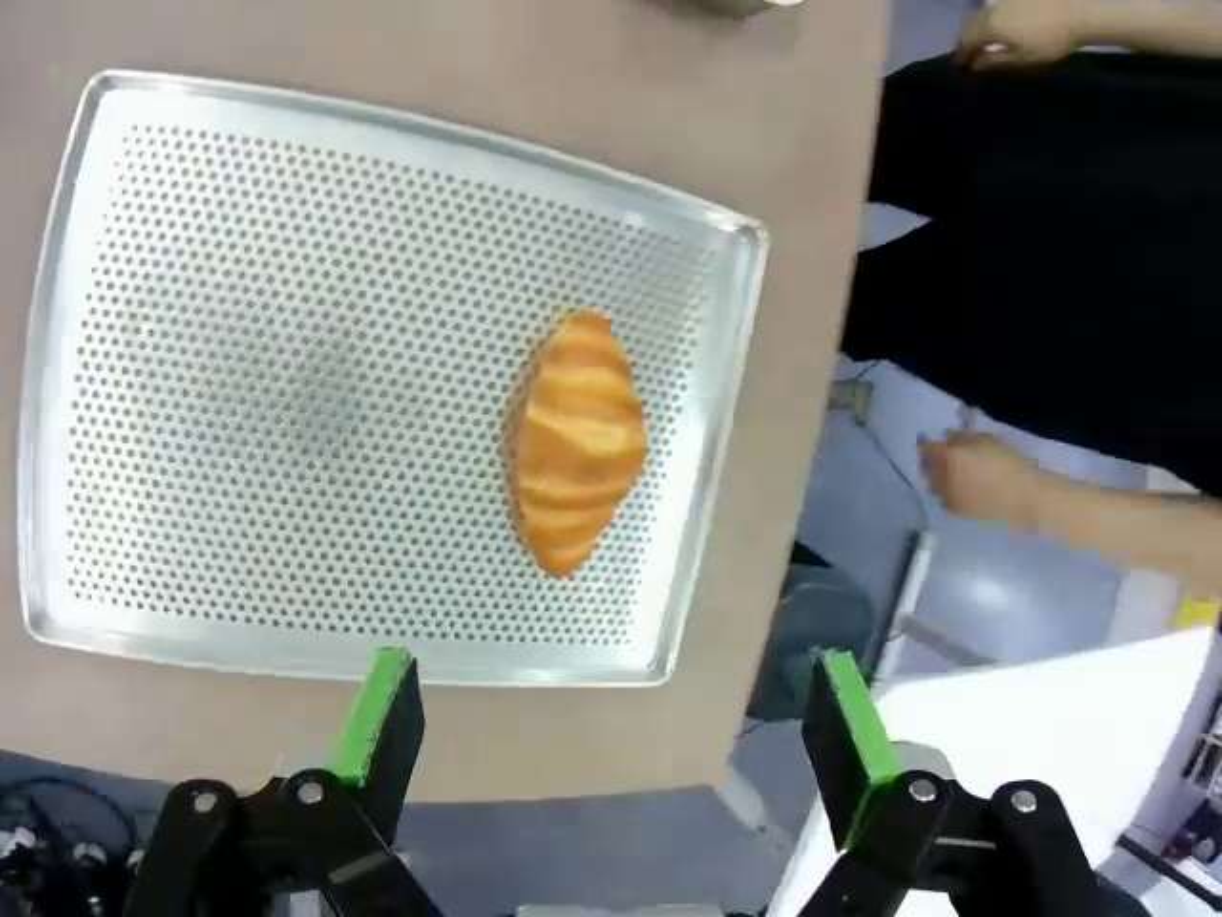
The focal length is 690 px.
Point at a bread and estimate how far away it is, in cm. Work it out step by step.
Location: (575, 446)
Edges: (575, 312), (575, 572)
Size in pixels = 572 - 312 = 260 px
Actual size ≈ 14.0 cm
Depth = focal length × actual size / size in pixels = 690 × 14.0 / 260 = 37.2 cm
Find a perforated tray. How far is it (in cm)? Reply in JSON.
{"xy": [231, 383], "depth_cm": 31.3}
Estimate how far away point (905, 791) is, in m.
0.088
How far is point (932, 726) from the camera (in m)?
0.611
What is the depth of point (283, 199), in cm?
30.3
